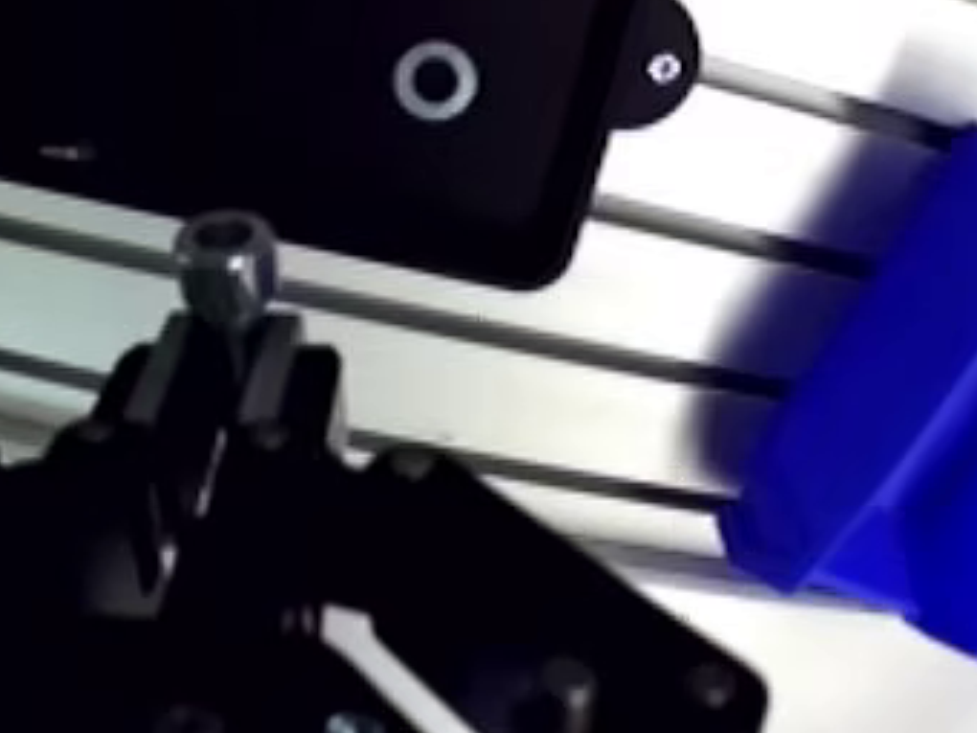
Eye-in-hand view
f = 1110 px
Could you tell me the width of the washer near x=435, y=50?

approx. 2.4 cm

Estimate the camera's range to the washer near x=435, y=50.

approx. 31.0 cm

